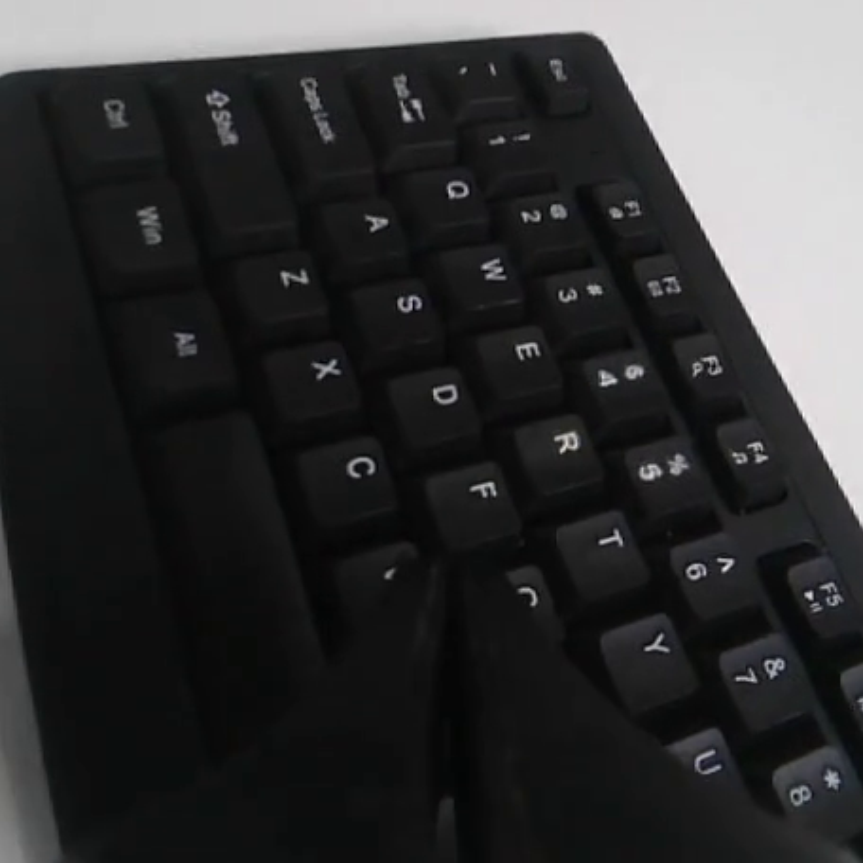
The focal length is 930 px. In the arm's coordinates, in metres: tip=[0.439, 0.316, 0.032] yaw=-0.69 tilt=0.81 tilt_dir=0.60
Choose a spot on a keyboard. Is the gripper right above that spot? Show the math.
Keyboard: at (328, 317)
Where the gripper would land: (402, 699)
Offset right in the picture ≈ -0.014 m
Offset up in the picture ≈ 0.067 m
Picture right, in the arm's axes = (cos(yaw), sin(yaw)) = (cos(-0.69), sin(-0.69)) = (0.771, -0.637)
Picture up, in the arm's axes = (-sin(yaw), cos(yaw)) = (0.637, 0.771)
Move = offset right × picture right + offset up × picture up = -0.014 × (0.771, -0.637) + 0.067 × (0.637, 0.771) = (0.032, 0.061) m
Goal = tip + move = (0.439, 0.316) + (0.032, 0.061) = (0.471, 0.377) m
Distance to move = √(0.032² + 0.061²) = 0.069 m
Lined up (within 0.02 m)? 0.069 ≥ 0.02, so no
